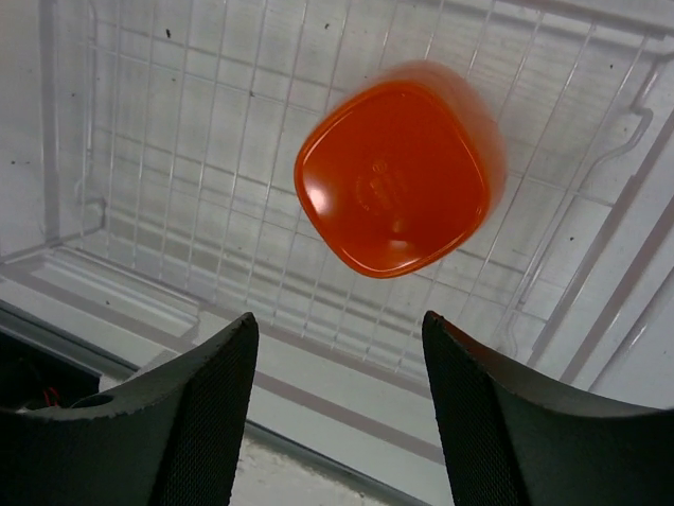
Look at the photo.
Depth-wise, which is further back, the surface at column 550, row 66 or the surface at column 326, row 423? Probably the surface at column 326, row 423.
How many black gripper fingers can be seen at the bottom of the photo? Two
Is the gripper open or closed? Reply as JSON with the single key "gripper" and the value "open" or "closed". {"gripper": "open"}
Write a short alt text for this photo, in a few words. Orange bowl on a white wire rack
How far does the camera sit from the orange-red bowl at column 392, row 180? 18.8 centimeters.
